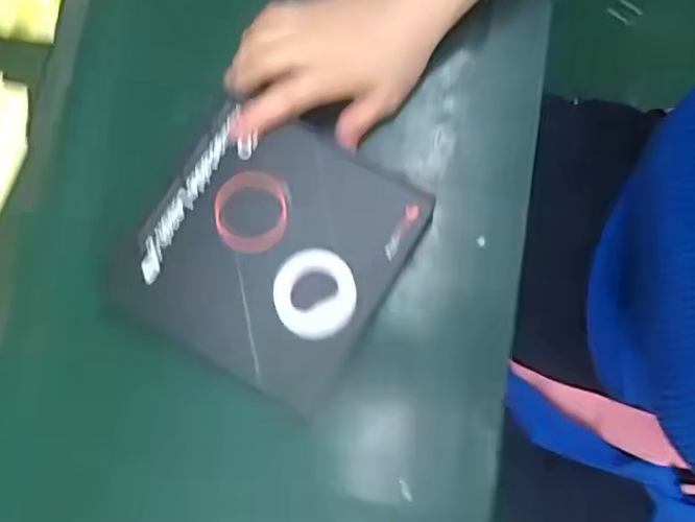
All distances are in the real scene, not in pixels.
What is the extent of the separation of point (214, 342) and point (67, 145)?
0.255 metres

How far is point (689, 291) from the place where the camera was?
420 millimetres

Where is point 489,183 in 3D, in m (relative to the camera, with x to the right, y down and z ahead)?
(0.097, -0.053, 0.433)

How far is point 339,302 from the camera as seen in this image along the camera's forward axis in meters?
0.366

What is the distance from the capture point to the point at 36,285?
1.776 ft

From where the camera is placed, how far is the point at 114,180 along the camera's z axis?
0.556m

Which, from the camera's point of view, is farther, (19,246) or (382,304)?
(19,246)

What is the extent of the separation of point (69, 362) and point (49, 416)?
46mm

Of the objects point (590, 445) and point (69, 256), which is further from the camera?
point (69, 256)

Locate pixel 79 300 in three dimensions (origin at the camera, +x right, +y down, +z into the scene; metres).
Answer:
(-0.234, 0.034, 0.556)

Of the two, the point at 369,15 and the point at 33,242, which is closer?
the point at 369,15

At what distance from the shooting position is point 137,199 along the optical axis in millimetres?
573

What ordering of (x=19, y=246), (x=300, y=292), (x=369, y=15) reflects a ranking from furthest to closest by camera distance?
(x=19, y=246) → (x=369, y=15) → (x=300, y=292)

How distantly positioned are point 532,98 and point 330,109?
0.139 meters

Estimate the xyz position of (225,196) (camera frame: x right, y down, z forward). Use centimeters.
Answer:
(-7.3, -3.9, 38.2)

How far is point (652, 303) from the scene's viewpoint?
0.429m

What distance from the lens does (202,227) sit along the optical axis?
389 mm

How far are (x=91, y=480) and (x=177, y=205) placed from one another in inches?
10.54

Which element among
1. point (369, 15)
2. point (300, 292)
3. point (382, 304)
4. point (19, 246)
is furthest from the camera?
point (19, 246)

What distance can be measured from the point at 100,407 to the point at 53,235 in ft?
0.499

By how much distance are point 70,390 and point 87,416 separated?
0.025m

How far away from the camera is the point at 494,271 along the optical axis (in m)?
0.455

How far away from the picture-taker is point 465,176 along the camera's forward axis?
42.3cm
